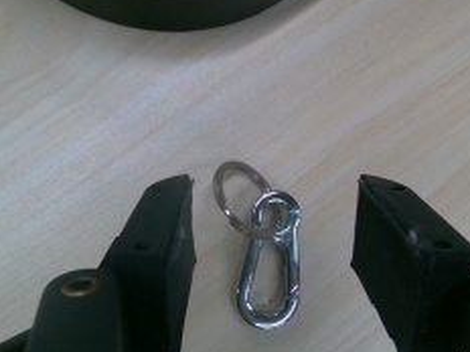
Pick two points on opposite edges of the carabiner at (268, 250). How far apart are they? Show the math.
True span ≈ 4.9 cm
Endpoints: (267, 328), (270, 191)
Apparent span = sqrt((270 - 267)^2 + (328 - 191)^2) = 137 px
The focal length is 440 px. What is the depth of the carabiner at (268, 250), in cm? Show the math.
Distance = focal length * true span / apparent span = 440 * 4.9 / 137 = 15.7 cm
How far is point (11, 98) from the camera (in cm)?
15.1
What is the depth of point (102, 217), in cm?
15.2
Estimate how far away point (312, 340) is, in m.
0.16
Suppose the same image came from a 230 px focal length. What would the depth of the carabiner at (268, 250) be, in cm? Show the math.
Distance = focal length * true span / apparent span = 230 * 4.9 / 137 = 8.2 cm
